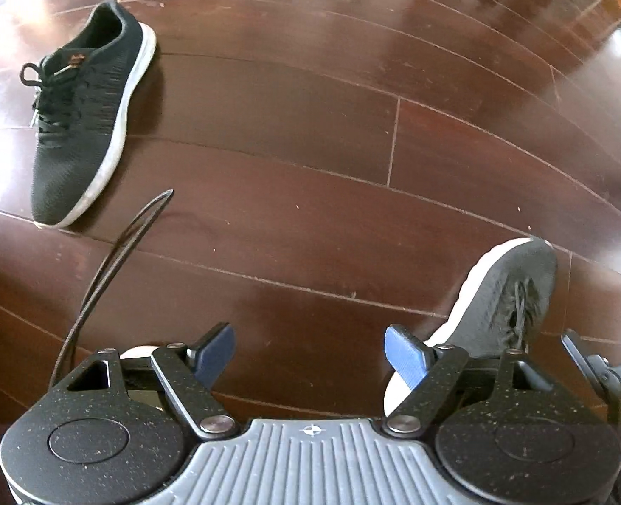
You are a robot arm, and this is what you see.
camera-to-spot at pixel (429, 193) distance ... 312 millimetres
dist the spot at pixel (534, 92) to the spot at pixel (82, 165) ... 598 millimetres
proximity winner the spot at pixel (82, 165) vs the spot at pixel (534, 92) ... the spot at pixel (82, 165)
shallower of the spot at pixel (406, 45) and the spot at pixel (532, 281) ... the spot at pixel (532, 281)
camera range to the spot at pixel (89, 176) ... 265 millimetres
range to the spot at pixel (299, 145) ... 305 millimetres
